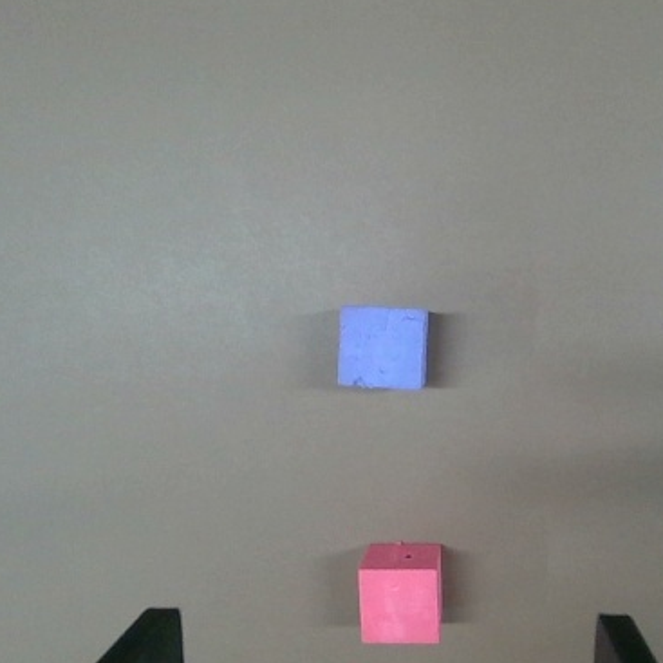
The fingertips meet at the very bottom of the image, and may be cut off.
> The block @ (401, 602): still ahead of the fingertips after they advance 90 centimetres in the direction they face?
nope
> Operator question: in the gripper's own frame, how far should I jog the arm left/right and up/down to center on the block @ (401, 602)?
1.4 centimetres to the left / 13.1 centimetres down
